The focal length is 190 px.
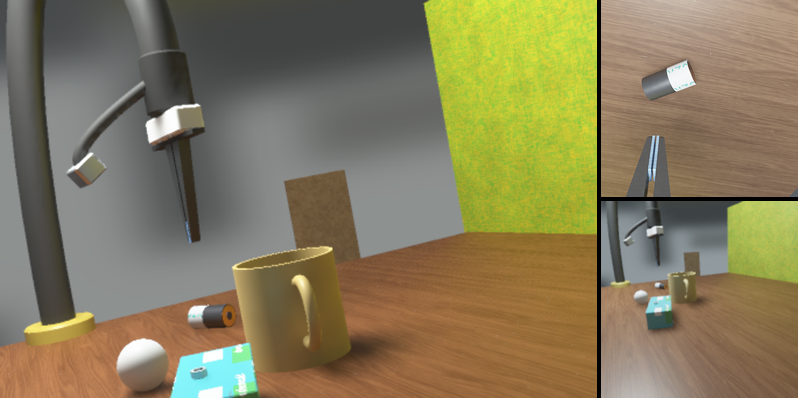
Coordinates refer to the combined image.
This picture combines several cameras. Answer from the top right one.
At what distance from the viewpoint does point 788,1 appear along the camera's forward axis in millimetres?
177

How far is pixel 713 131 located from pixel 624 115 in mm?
117

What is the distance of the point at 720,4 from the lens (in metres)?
0.173

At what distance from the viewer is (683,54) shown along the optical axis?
196 mm

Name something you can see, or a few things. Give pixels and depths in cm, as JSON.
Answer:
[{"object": "battery", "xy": [669, 80], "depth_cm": 18.3}]

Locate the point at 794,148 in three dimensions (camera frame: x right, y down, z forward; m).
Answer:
(0.128, 0.068, 0.285)

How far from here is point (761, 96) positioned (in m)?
0.232

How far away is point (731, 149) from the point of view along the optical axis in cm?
28.0

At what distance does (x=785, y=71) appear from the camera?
0.216 m

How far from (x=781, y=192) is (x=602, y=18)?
1.208ft

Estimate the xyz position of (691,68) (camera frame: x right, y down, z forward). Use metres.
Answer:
(-0.009, -0.030, 0.196)

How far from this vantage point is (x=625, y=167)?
0.953 ft

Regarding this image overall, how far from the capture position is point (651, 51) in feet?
0.626
